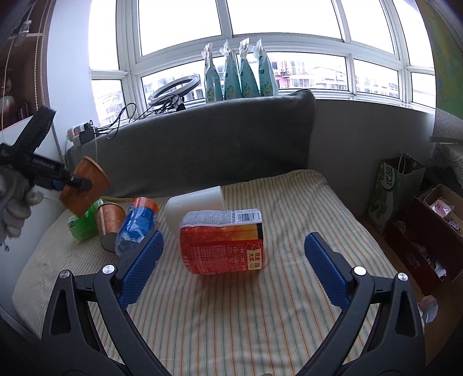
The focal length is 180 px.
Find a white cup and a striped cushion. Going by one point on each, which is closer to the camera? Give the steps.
White cup: pixel (195, 205), depth ~ 27.6 cm
Striped cushion: pixel (289, 202), depth ~ 33.8 cm
Compare the depths: 27.6 < 33.8
Closer: white cup
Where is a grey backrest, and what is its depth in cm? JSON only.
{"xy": [202, 145], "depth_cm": 45.0}
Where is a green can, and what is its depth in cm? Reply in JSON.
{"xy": [82, 224], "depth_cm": 30.5}
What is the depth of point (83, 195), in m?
0.22
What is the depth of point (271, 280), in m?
0.21
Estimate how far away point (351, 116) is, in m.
0.41
